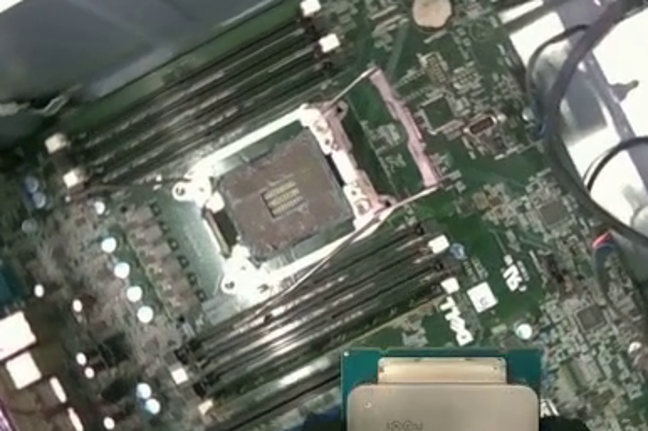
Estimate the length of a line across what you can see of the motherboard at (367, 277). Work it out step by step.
Physical size ≈ 28.1 cm
Opposite edges: (82, 420), (557, 183)
Size in the image = √((557 − 82)² + (420 − 183)²) = 531 px
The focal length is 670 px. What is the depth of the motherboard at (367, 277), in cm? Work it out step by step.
Distance = focal length × physical size / size in the image = 670 × 28.1 / 531 = 35.5 cm
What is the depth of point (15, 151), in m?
0.352
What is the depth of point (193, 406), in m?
0.355
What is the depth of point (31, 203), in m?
0.352
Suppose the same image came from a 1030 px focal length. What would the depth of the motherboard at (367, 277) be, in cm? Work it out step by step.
Distance = focal length × physical size / size in the image = 1030 × 28.1 / 531 = 54.5 cm
